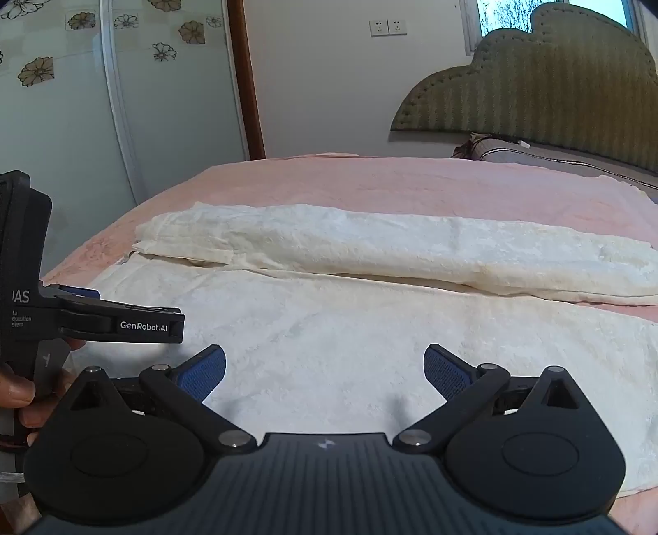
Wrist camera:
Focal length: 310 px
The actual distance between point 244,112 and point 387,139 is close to 74.8 cm.
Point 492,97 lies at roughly 106.6 cm from the camera.
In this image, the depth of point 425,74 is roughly 115.7 cm.
